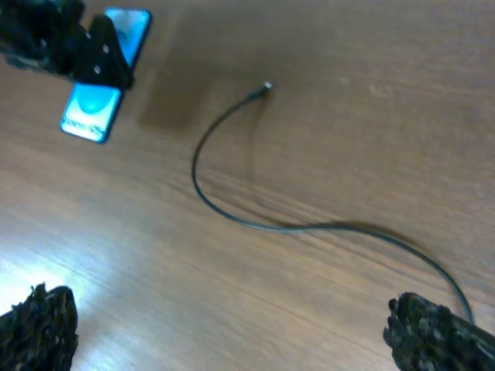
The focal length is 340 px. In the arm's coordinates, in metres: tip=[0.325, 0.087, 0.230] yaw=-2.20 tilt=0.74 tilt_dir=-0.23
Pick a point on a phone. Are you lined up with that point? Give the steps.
Phone: pixel (95, 99)
Going straight down, the gripper lands at: (323, 279)
Offset right in the image ≈ -0.232 m
Offset up in the image ≈ 0.192 m
Image right, in the arm's axes = (cos(yaw), sin(yaw)) = (cos(-2.20), sin(-2.20)) = (-0.589, -0.808)
Image up, in the arm's axes = (-sin(yaw), cos(yaw)) = (0.808, -0.589)
Move = offset right × image right + offset up × image up = -0.232 × (-0.589, -0.808) + 0.192 × (0.808, -0.589) = (0.292, 0.074) m
Target = tip + move = (0.325, 0.087) + (0.292, 0.074) = (0.617, 0.161) m
Length of the move = √(0.292² + 0.074²) = 0.301 m
Lined up (within 0.02 m)? 0.301 ≥ 0.02, so no
